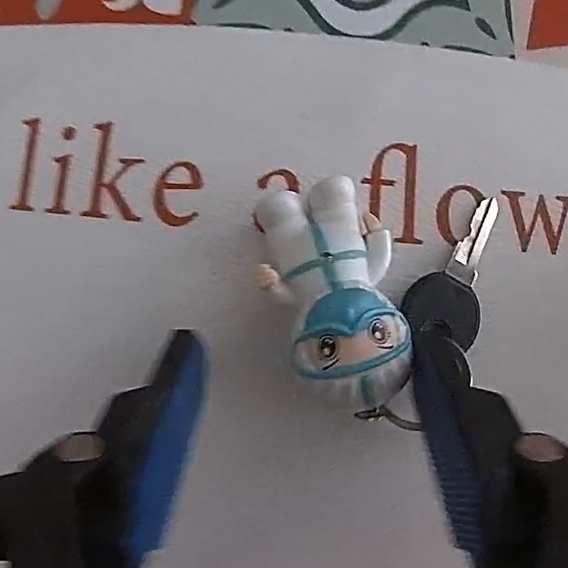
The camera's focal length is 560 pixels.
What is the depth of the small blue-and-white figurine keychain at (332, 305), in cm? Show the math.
True span ≈ 5.0 cm
Endpoints: (310, 189), (353, 408)
Apparent span = √((353 - 310)² + (408 - 189)²) = 223 px
Depth = focal length × true span / apparent span = 560 × 5.0 / 223 = 12.6 cm
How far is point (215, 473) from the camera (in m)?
0.126
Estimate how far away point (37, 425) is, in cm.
12.5
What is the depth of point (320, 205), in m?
0.125
